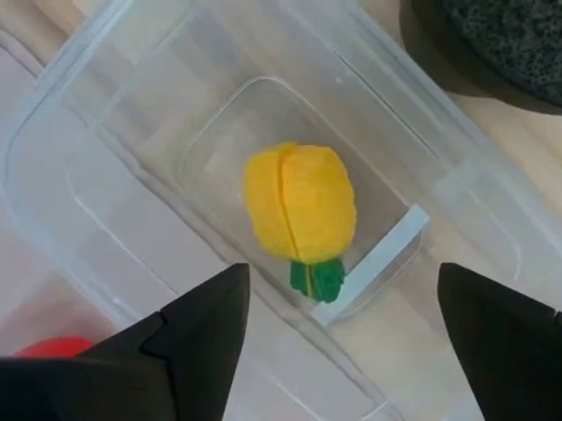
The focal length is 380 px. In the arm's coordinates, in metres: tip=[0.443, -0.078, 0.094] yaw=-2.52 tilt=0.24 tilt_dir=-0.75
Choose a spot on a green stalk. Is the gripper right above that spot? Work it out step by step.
Green stalk: pixel (317, 280)
Spot straight below the gripper: (345, 239)
Gap right in the image ≈ -0.012 m
Gap up in the image ≈ -0.021 m
Image right, in the arm's axes = (cos(yaw), sin(yaw)) = (cos(-2.52), sin(-2.52)) = (-0.813, -0.582)
Image up, in the arm's axes = (-sin(yaw), cos(yaw)) = (0.582, -0.813)
Move = gap right × image right + gap up × image up = -0.012 × (-0.813, -0.582) + (-0.021) × (0.582, -0.813) = (-0.002, 0.024) m
Goal = tip + move = (0.443, -0.078) + (-0.002, 0.024) = (0.441, -0.054) m
Length of the move = √((-0.002)² + 0.024²) = 0.024 m
Lined up (within 0.02 m)? 0.024 ≥ 0.02, so no
